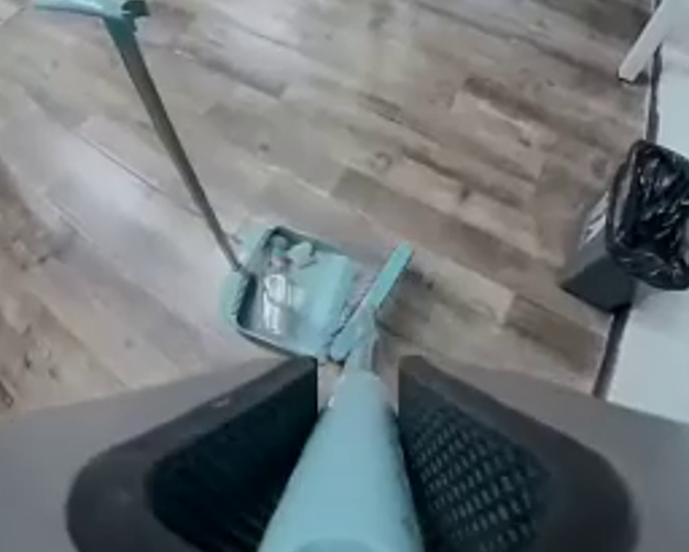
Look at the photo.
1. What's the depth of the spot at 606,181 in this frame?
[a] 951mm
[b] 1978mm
[a]
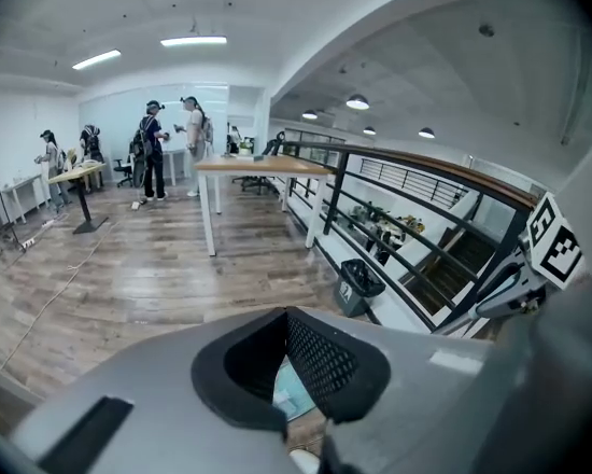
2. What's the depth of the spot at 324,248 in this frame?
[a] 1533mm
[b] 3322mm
[a]
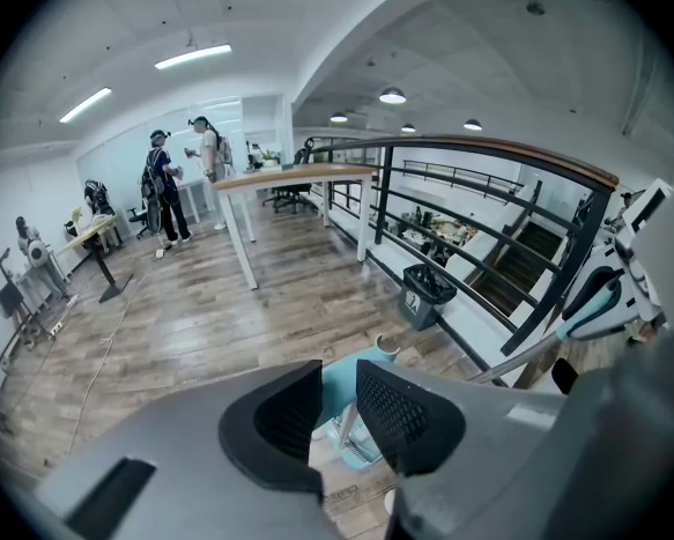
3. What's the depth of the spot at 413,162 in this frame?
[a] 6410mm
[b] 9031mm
[a]
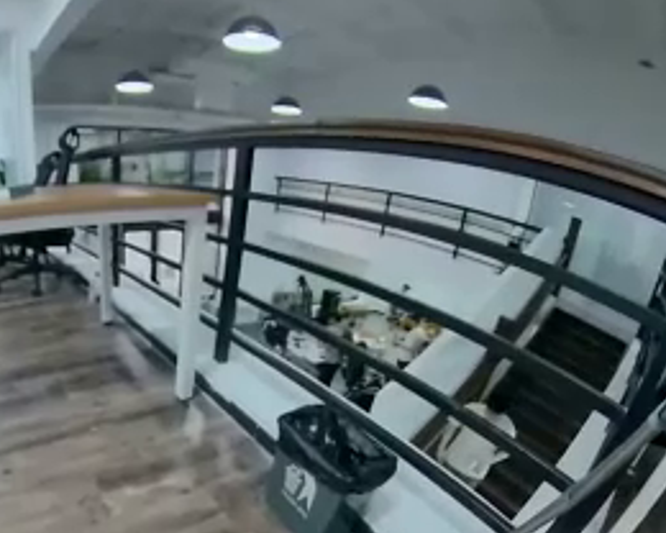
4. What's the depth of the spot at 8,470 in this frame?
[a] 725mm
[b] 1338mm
[a]
